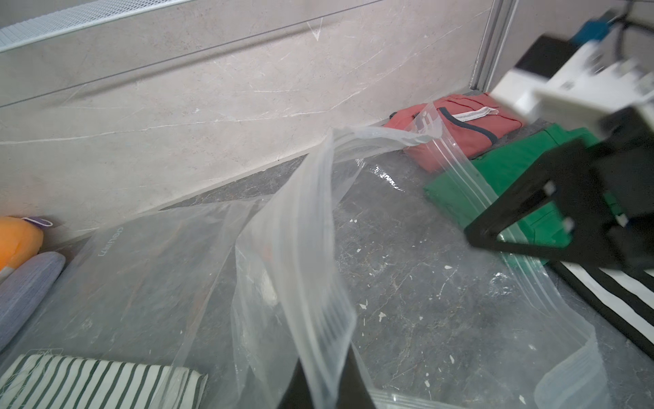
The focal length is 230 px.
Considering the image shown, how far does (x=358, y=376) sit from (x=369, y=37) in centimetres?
54.5

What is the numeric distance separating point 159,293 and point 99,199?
24.4cm

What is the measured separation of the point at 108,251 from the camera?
0.42 meters

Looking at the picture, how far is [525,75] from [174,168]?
1.782 ft

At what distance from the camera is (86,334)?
320 millimetres

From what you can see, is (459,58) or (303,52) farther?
(459,58)

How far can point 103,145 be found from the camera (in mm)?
393

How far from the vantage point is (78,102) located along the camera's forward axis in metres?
0.35

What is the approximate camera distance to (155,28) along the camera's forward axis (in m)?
0.34

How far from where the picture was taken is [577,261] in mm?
120

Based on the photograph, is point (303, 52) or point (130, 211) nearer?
point (303, 52)

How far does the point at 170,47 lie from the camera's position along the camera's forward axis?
0.36 meters

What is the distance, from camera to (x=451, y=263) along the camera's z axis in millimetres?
314

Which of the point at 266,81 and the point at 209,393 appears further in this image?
the point at 266,81

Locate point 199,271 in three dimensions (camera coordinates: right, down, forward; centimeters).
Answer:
(-20.2, 11.1, 36.3)

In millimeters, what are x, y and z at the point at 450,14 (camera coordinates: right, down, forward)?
(276, -382, 510)

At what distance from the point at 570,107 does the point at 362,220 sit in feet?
0.91

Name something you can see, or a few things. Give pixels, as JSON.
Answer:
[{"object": "vacuum bag", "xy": [300, 240]}]
